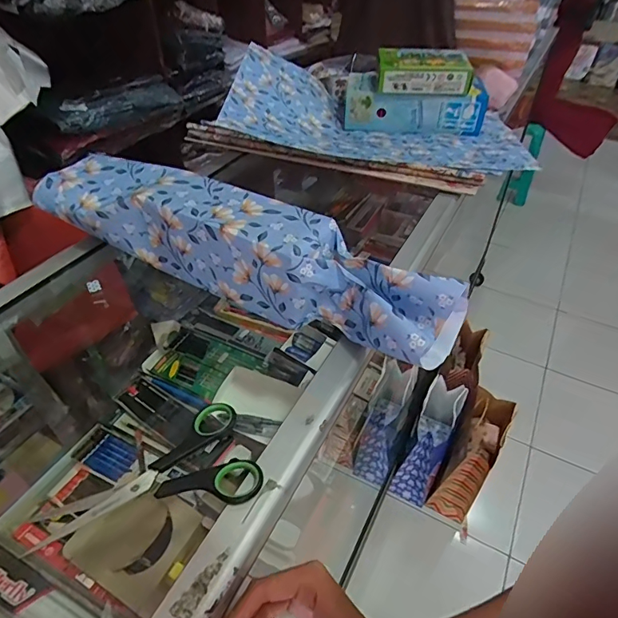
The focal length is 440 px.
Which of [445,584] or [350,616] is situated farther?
[445,584]

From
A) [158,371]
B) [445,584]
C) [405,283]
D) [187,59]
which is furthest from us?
[445,584]

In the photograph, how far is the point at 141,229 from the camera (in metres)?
0.475

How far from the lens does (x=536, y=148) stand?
8.017ft

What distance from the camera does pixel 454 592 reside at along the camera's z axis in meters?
1.769

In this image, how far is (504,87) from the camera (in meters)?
0.889

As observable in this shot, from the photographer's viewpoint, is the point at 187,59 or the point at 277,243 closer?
the point at 277,243

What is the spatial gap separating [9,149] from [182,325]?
505mm

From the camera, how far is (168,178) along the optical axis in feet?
1.565

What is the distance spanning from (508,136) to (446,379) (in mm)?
760

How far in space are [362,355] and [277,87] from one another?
0.521m

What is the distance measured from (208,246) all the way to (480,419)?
1.085 m

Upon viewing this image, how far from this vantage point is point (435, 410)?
137.1 centimetres

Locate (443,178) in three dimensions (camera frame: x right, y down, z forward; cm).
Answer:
(19.6, -19.0, 64.6)

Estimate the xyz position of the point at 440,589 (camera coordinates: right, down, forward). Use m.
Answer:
(0.526, 1.124, 1.778)

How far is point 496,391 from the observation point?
185.9 centimetres

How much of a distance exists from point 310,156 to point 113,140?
60.5 cm

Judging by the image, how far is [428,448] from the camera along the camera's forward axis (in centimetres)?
122.4

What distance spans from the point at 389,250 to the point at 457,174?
0.252 metres

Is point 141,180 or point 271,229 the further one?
point 141,180

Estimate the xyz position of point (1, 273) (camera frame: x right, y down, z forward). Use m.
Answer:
(-0.623, -0.072, 0.900)

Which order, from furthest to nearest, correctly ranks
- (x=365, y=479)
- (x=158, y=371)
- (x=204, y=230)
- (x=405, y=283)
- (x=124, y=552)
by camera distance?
(x=365, y=479) > (x=158, y=371) > (x=124, y=552) > (x=204, y=230) > (x=405, y=283)

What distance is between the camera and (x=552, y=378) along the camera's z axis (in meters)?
1.785
